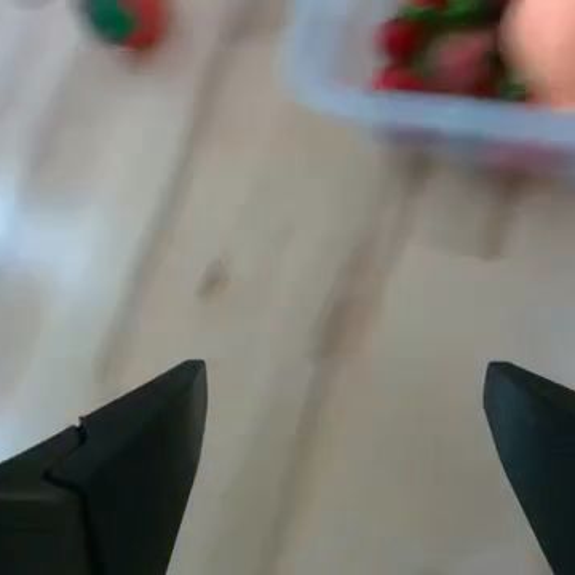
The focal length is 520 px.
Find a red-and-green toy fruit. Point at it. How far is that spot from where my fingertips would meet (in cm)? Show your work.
Where the fingertips would meet: pixel (347, 383), depth ~ 11.0 cm
Red-and-green toy fruit: pixel (120, 23), depth ~ 28.0 cm
Ahead = object depth - fingertip depth = 28.0 - 11.0 = 17.0 cm
Right of the fingertips ~ -10.8 cm
Down from the fingertips ~ -16.6 cm
Straight-line distance = sqrt(ahead**2 + right**2 + down**2) = sqrt(17.0**2 + (-10.8)**2 + (-16.6)**2) = 26.1 cm
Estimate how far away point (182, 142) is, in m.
0.283
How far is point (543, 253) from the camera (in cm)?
21.6
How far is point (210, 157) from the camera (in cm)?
27.6
